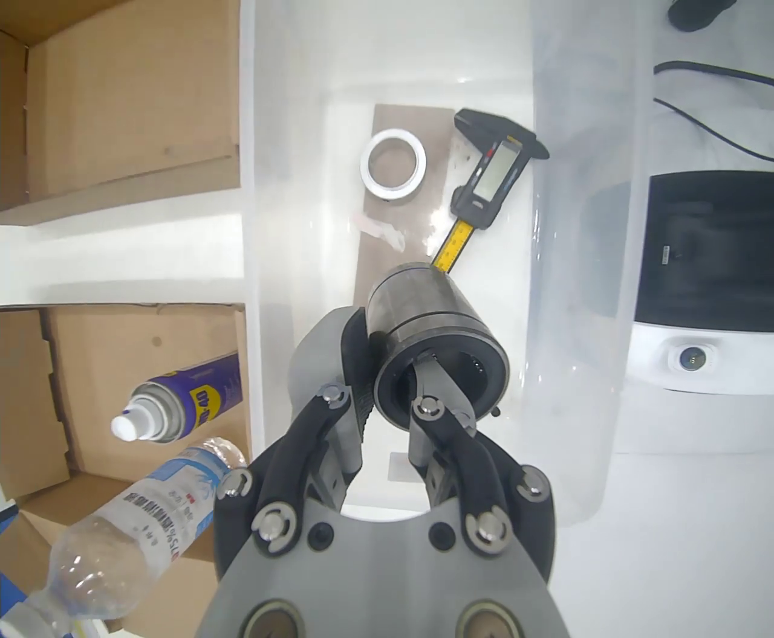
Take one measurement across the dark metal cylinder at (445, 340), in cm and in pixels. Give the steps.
Physical size ≈ 4.8 cm
Edge pixels: (371, 352), (492, 334)
Apparent size = √((492 - 371)² + (352 - 334)²) = 122 px
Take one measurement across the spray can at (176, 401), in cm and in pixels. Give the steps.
Physical size ≈ 4.2 cm
Edge pixels: (168, 373), (187, 434)
Apparent size = √((187 - 168)² + (434 - 373)²) = 64 px
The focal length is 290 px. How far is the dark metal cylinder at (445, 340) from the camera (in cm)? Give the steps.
Distance from the camera = focal length × physical size / apparent size = 290 × 4.8 / 122 = 11.4 cm
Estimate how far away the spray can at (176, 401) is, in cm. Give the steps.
Distance from the camera = focal length × physical size / apparent size = 290 × 4.2 / 64 = 19.0 cm
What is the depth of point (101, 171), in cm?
26.1
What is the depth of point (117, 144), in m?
0.254
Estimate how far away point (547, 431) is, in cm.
22.8
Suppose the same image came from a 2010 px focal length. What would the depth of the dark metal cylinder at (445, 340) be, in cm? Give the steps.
Distance from the camera = focal length × physical size / apparent size = 2010 × 4.8 / 122 = 79.1 cm
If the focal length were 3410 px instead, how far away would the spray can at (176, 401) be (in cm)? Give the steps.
Distance from the camera = focal length × physical size / apparent size = 3410 × 4.2 / 64 = 223.8 cm
